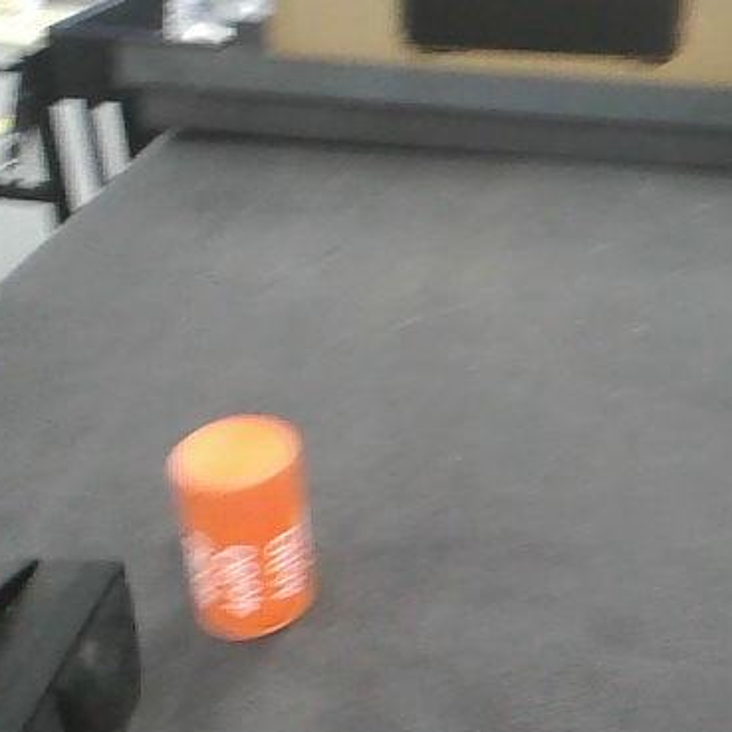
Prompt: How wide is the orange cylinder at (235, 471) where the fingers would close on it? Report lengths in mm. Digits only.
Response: 48

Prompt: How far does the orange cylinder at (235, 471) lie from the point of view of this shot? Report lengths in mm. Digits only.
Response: 370

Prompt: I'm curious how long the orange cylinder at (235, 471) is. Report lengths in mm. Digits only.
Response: 89

